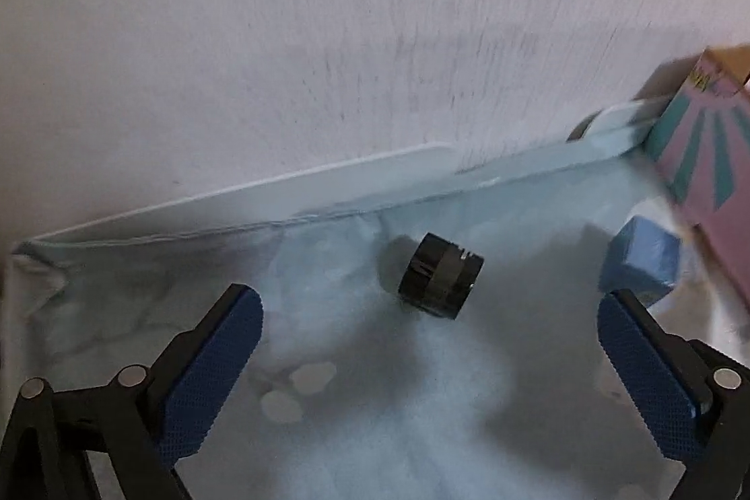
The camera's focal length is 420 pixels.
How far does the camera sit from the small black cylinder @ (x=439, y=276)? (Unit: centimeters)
approximately 19.5 centimeters
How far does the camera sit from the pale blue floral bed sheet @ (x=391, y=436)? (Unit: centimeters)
approximately 17.2 centimeters
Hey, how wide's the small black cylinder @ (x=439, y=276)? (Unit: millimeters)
approximately 33 millimeters
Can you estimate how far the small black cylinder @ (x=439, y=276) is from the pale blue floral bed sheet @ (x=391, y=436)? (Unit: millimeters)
approximately 82 millimeters
